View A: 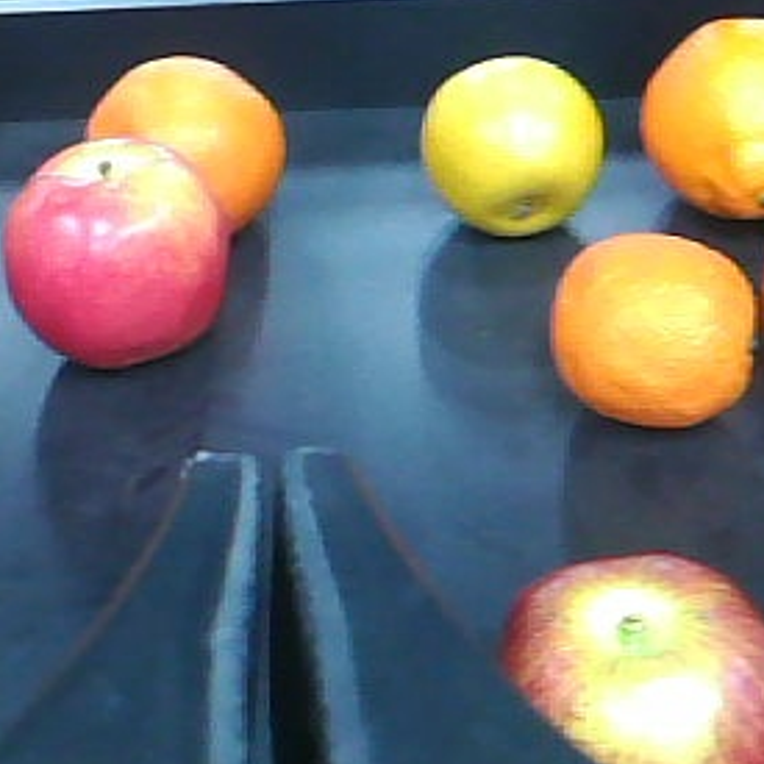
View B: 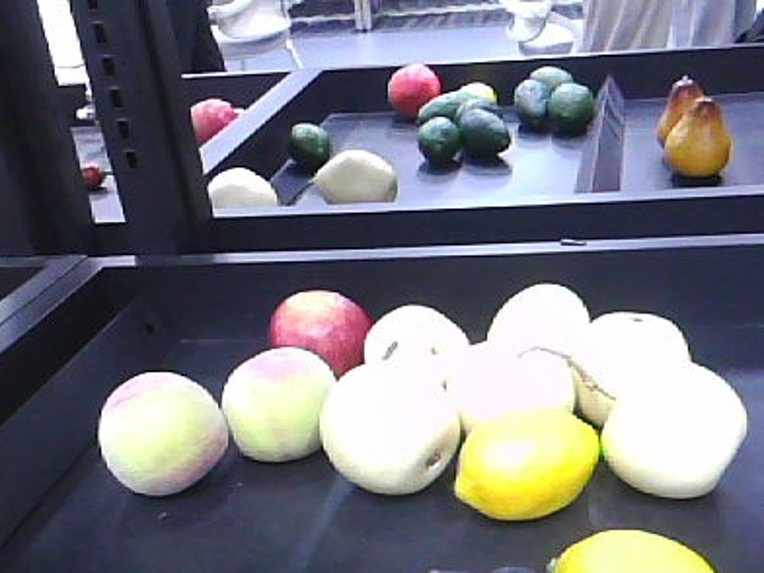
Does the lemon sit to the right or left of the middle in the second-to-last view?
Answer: right
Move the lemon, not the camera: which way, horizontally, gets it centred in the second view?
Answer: left
